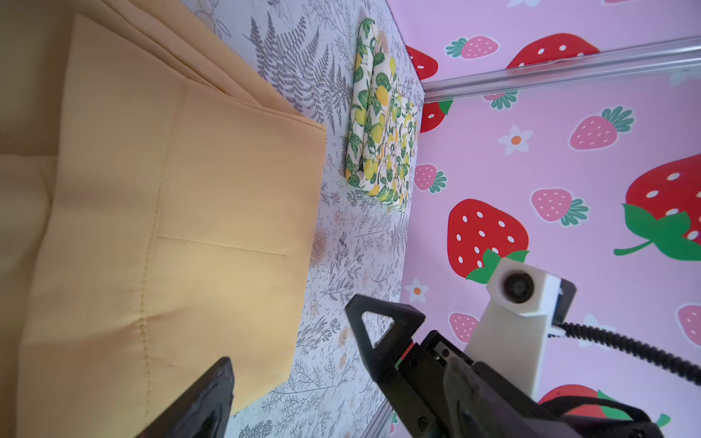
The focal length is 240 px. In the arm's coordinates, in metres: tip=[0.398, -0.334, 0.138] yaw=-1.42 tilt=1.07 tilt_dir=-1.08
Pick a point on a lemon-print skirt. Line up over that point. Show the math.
Lemon-print skirt: pixel (382, 128)
Where the gripper would land: (191, 301)
Gap right in the image ≈ 0.229 m
Gap up in the image ≈ 0.126 m
Image right, in the arm's axes = (cos(yaw), sin(yaw)) = (cos(-1.42), sin(-1.42)) = (0.150, -0.989)
Image up, in the arm's axes = (-sin(yaw), cos(yaw)) = (0.989, 0.150)
Move = gap right * image right + gap up * image up = 0.229 * (0.150, -0.989) + 0.126 * (0.989, 0.150) = (0.159, -0.208) m
New position = tip + move = (0.398, -0.334) + (0.159, -0.208) = (0.557, -0.542) m
Distance to move = sqrt(0.159^2 + (-0.208)^2) = 0.262 m
Lined up to begin with (within 0.02 m)? 0.262 >= 0.02, so no
